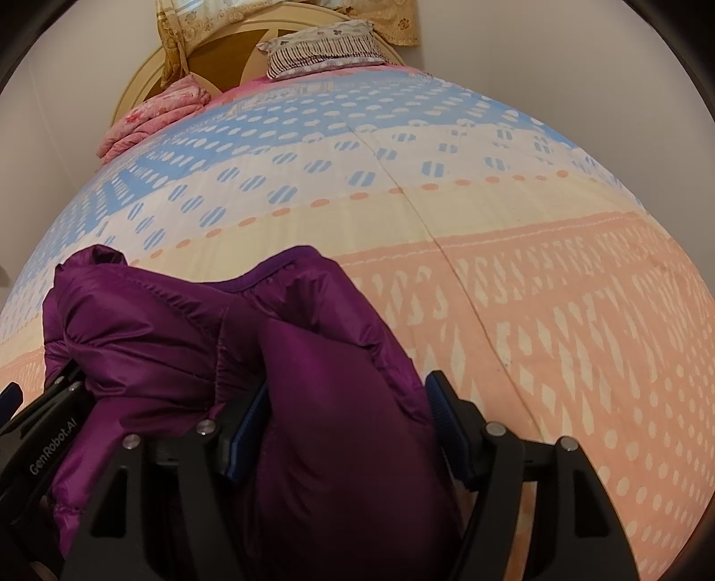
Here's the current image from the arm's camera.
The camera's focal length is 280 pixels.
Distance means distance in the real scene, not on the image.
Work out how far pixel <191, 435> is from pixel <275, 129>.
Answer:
0.442 metres.
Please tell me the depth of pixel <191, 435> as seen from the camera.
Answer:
0.065 metres.
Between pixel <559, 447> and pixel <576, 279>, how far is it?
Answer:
0.127 metres.
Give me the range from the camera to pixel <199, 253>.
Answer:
0.195 metres.
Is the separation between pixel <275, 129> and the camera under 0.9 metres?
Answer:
Yes.
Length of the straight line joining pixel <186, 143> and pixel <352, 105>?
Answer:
0.358 metres.
